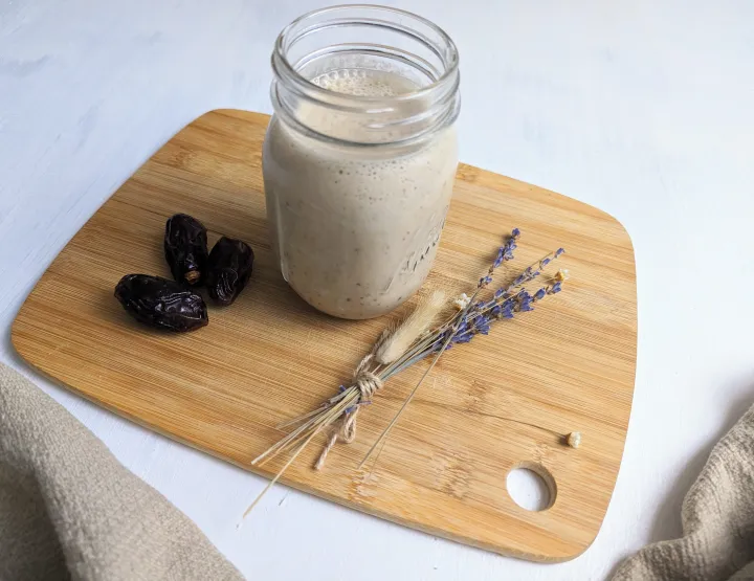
Tell me how wide the dried date seen at column 161, row 303 is. No need to be exact.
Answer: roughly 2cm
Estimate the actual length of the dried date seen at column 161, row 303. No need to be exact.
Answer: roughly 4cm
Based on this photo, what's the distance between the dried date seen at column 161, row 303 and the bamboo cutting board seen at column 327, row 350? No need to be exact.
Answer: roughly 7cm
How long is the bamboo cutting board seen at column 327, row 350? No need to be exact.
Answer: roughly 24cm
How far are the twine seen at column 350, row 417 and the dried lavender sprig seen at column 501, row 258 from each other? No need to be exact.
Answer: roughly 11cm
